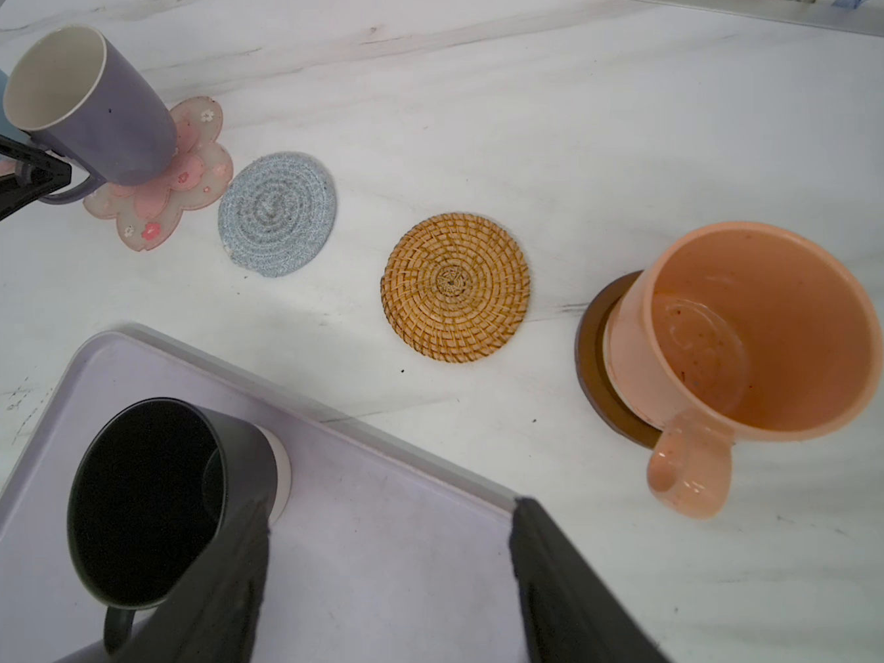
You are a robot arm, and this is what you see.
What is the lateral distance, with direction, from the gripper tips to the peach cup located at (748, 341)? I need it in centimetres. Count right as positive.
20.7
What is the depth gap between the gripper fingertips and the dark brown coaster located at (594, 373), along the approach direction only? I need it in centimetres.
16.6
left/right + up/down from the gripper's centerline to the purple-grey cup located at (92, 107)
I need it in centimetres. Positive means right and down.
-21.0, -5.1
What's the camera's distance to the peach cup located at (748, 341)? I need it in centimetres.
25.5
Current distance from fingertips to the pink flower coaster located at (175, 193)? I need it in centimetres.
39.1
what is distance of the purple-grey cup located at (92, 107) to the camera
I need it in centimetres.
31.0
what's the side-to-side gap from the fingers to the dark brown coaster located at (594, 373)
I need it in centimetres. Use signs: + is right.
13.0
